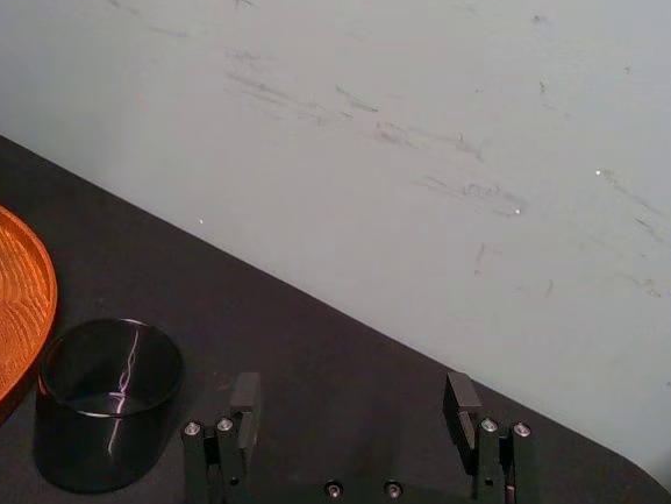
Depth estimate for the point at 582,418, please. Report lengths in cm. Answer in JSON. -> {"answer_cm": 40.5}
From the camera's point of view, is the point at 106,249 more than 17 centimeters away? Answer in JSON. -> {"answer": true}
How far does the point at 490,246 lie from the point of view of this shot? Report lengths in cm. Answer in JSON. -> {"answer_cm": 37.9}
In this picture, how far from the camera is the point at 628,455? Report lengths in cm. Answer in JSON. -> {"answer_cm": 40.6}
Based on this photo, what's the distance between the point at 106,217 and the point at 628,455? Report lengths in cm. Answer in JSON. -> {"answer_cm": 52.8}
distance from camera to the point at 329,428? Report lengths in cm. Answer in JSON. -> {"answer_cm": 31.1}
